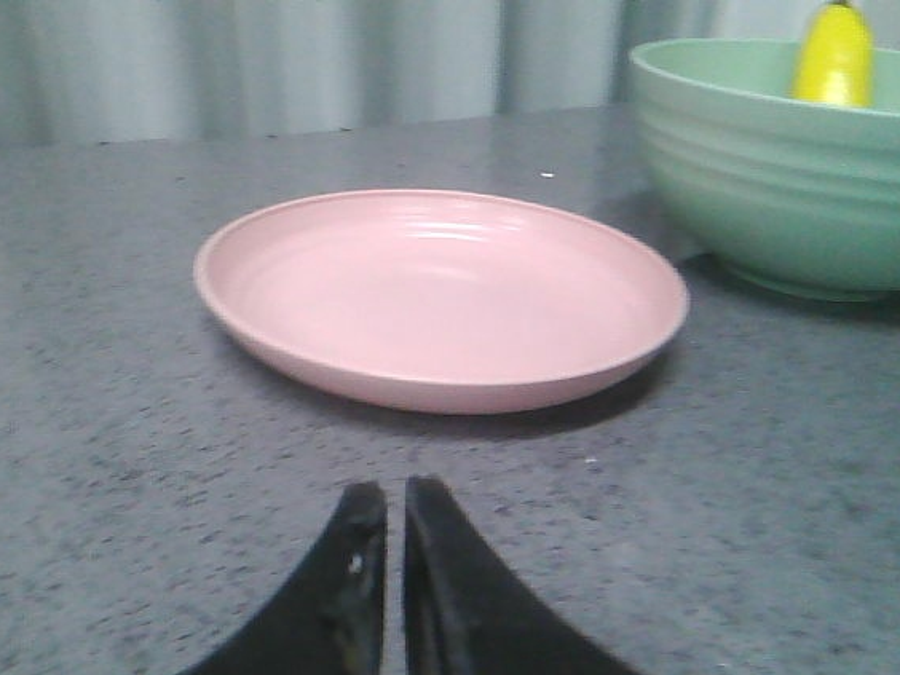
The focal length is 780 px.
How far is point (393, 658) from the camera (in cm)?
18.8
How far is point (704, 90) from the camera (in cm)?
31.9
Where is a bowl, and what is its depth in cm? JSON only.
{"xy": [787, 184], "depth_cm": 31.2}
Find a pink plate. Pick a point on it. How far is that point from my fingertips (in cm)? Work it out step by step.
Where the fingertips would meet: at (390, 574), depth ≈ 11.6 cm
Pink plate: at (404, 299), depth ≈ 35.7 cm
Forward = object depth - fingertip depth = 35.7 - 11.6 = 24.1 cm
Right of the fingertips ≈ 0.5 cm
Down from the fingertips ≈ -5.7 cm
Total distance = sqrt(forward^2 + right^2 + down^2) = sqrt(24.1^2 + 0.5^2 + (-5.7)^2) = 24.8 cm
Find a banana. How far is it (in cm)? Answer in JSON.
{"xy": [836, 51], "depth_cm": 41.9}
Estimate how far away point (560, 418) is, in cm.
28.0
